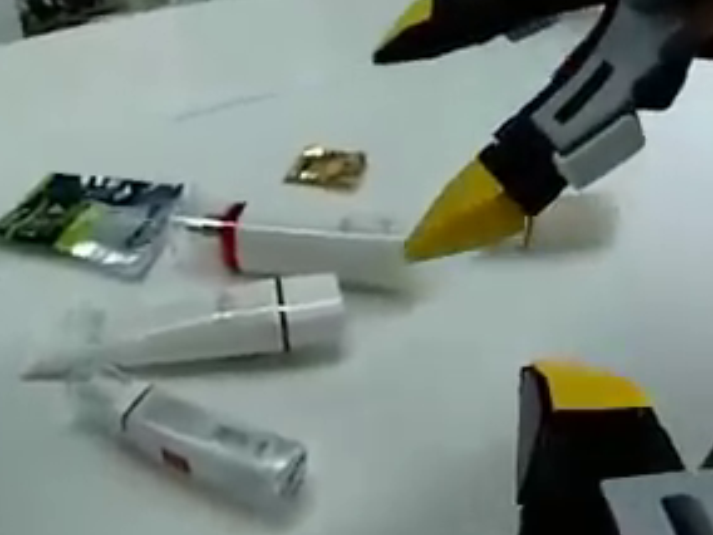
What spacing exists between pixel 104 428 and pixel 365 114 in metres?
0.430

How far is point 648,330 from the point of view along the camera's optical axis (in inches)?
12.67

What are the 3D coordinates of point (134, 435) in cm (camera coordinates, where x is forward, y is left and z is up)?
(23.3, 9.9, -8.5)

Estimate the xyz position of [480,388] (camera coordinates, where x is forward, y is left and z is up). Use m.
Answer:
(0.293, -0.072, -0.070)

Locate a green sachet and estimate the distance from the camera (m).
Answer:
(84, 217), 0.386 m

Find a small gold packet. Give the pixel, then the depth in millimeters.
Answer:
(325,167), 470 millimeters

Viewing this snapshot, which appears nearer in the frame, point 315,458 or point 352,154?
point 315,458

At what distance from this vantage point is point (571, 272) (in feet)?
1.207

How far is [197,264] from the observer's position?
14.30 inches

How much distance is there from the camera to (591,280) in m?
0.362

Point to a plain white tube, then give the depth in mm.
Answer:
[204, 330], 286 mm

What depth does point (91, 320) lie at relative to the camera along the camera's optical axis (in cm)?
30.3

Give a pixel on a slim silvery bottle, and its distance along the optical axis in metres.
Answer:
(199, 443), 0.226 metres

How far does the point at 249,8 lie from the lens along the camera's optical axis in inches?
38.58

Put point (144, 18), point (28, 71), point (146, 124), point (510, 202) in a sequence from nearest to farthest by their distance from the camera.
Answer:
point (510, 202), point (146, 124), point (28, 71), point (144, 18)

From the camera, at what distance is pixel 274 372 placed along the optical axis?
0.296 m

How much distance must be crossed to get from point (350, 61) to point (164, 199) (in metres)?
0.406

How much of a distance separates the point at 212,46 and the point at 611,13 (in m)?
0.744

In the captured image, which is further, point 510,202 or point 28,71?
point 28,71

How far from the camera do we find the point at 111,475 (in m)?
0.233

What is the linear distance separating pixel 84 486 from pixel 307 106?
0.469 meters
